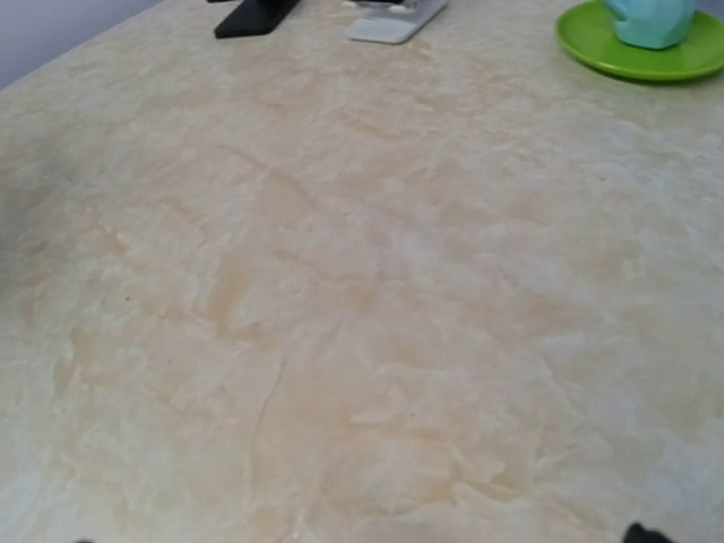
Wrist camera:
When you look at this picture and think about how far things are from the camera, which would you say is nearer, the point at x=459, y=362 or the point at x=637, y=59?
The point at x=459, y=362

Looking at this photo, what's the depth of the green saucer seen at x=639, y=51? Answer in cm.
42.8 centimetres

What distance separates the point at x=557, y=490 from the camera? Answer in cm.
21.6 centimetres

